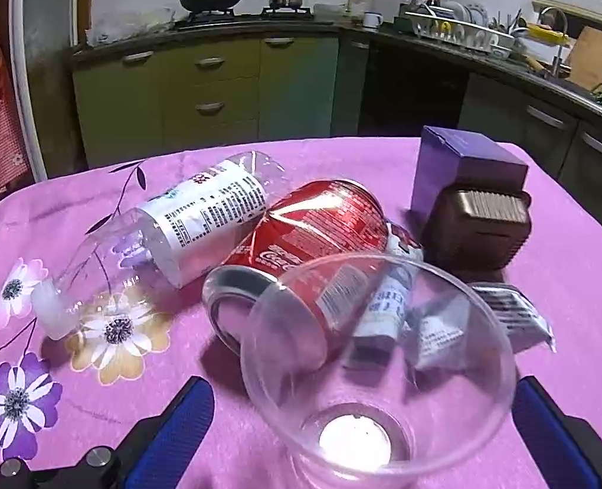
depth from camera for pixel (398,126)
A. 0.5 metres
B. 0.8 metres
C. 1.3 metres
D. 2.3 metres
C
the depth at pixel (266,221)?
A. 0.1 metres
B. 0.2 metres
B
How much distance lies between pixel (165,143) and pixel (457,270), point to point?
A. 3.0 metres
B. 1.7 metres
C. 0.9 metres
B
